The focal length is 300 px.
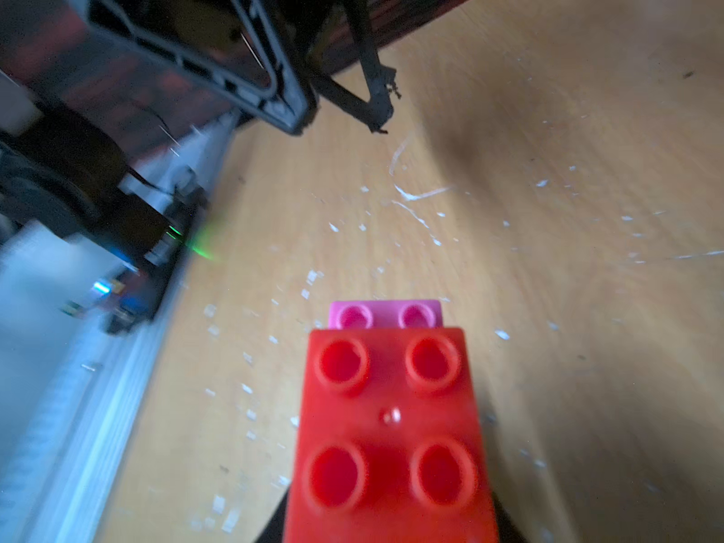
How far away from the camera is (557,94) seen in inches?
9.33

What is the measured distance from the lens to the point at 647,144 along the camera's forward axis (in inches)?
7.07

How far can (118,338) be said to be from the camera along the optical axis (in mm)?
323

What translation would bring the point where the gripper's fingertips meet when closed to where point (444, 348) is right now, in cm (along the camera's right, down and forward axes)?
(1.2, -3.4, -3.1)

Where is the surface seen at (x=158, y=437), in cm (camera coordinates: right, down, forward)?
(-14.7, 11.3, 22.9)

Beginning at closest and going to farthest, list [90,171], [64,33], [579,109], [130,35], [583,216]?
1. [130,35]
2. [583,216]
3. [579,109]
4. [90,171]
5. [64,33]

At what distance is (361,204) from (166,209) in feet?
0.943

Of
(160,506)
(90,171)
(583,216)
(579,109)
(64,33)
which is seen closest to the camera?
(583,216)

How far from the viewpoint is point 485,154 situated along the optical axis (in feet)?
0.775

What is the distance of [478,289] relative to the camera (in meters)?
0.179

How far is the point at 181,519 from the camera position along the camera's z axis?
186 mm

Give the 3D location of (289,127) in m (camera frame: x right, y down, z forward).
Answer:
(-0.026, -0.049, 0.112)

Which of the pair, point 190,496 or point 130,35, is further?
point 190,496

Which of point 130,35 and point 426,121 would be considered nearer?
point 130,35

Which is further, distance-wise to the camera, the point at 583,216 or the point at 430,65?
the point at 430,65

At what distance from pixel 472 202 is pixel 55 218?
0.370m

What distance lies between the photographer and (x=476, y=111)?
27.0cm

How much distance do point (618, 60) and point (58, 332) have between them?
633 mm

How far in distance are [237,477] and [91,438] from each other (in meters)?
0.165

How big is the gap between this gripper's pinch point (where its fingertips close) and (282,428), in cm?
11.4

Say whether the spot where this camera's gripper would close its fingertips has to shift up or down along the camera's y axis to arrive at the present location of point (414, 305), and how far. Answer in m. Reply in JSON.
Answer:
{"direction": "up", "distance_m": 0.042}

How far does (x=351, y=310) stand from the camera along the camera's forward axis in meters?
0.081

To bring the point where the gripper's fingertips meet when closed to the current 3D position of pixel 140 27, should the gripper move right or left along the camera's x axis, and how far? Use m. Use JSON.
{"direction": "left", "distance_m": 0.079}

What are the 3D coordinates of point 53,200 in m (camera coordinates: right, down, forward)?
(-0.269, -0.058, 0.278)

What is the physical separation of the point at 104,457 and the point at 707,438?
1.178ft

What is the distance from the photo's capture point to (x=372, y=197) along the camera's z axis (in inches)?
10.61

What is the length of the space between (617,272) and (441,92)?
0.795 feet
